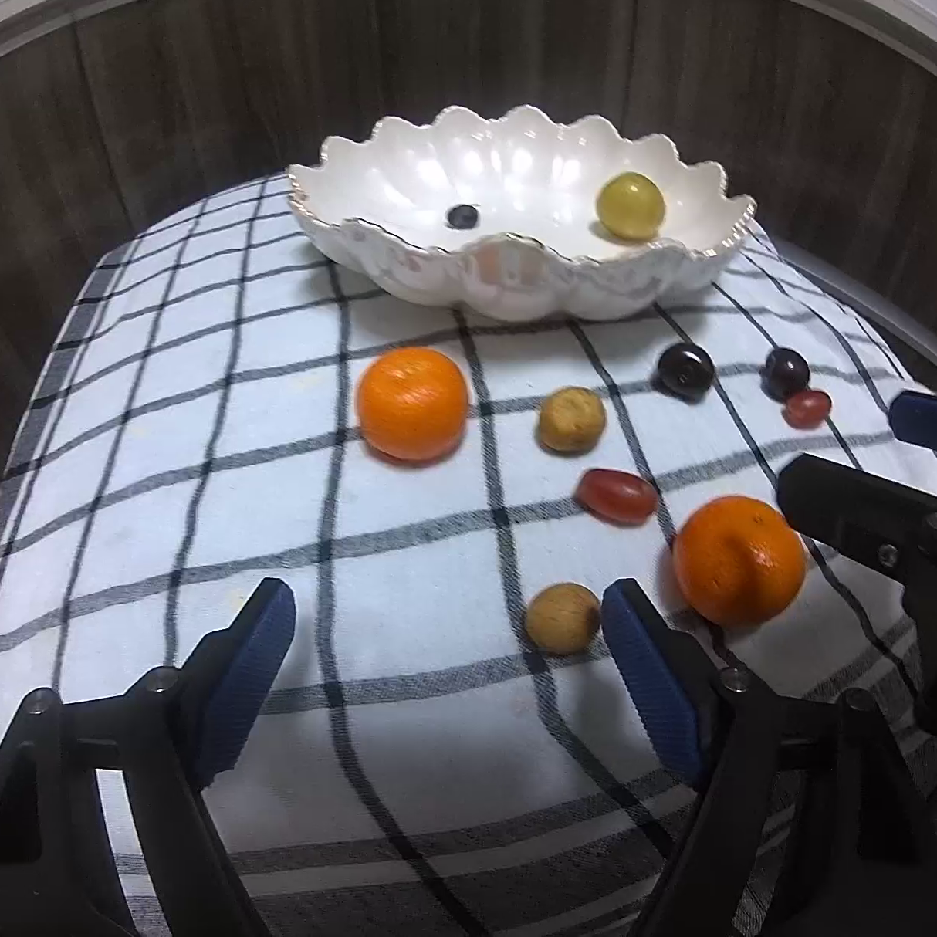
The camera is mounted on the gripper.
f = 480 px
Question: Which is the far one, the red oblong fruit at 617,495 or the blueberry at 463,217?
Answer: the blueberry

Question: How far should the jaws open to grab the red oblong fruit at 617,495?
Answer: 1.8 cm

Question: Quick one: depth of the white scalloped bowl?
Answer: 30.1 cm

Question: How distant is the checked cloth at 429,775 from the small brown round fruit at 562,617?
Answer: 6.0 cm

